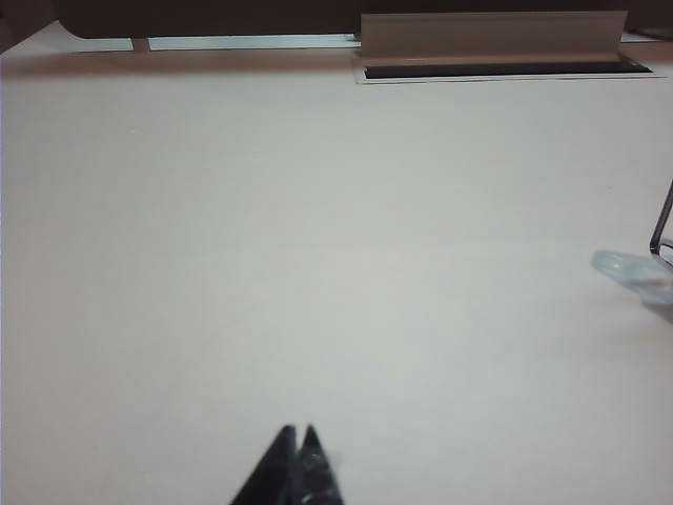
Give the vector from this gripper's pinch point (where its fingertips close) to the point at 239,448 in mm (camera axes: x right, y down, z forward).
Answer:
(-40, 52, 126)

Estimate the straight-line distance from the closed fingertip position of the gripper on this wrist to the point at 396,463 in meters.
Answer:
0.135

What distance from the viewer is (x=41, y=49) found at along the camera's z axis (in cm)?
73.0

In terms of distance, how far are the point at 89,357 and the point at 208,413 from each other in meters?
0.082

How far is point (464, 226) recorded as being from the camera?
0.357 meters

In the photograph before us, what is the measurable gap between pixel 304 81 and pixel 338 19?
0.140 m

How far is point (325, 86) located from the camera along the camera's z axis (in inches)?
23.38

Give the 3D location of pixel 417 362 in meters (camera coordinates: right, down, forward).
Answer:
(0.039, 0.059, 0.258)

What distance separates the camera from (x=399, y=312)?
28.7 cm

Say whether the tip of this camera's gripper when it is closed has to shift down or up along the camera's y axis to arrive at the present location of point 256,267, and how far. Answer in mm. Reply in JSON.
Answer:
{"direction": "up", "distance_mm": 28}

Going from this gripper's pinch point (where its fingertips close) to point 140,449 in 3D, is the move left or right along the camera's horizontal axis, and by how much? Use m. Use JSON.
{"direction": "left", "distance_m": 0.085}

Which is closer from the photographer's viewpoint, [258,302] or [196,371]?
[196,371]

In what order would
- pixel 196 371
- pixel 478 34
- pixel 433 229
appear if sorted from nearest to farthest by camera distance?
1. pixel 196 371
2. pixel 433 229
3. pixel 478 34

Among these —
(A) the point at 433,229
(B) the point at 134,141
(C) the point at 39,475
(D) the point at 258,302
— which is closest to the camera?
(C) the point at 39,475

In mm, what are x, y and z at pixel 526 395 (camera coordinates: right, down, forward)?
(91, 71, 241)

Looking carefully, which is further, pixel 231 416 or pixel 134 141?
pixel 134 141

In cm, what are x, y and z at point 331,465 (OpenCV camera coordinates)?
(-0.6, 9.5, 21.4)

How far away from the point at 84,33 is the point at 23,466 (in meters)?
0.669

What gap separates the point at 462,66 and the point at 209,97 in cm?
33.5

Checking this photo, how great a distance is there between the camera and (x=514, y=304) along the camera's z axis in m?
0.291

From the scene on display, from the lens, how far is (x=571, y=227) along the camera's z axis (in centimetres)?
35.4

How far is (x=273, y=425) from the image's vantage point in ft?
0.754

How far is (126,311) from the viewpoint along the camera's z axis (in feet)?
0.953

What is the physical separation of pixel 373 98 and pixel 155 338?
39.6 cm

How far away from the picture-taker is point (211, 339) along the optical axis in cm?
27.3

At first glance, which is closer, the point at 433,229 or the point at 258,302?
the point at 258,302
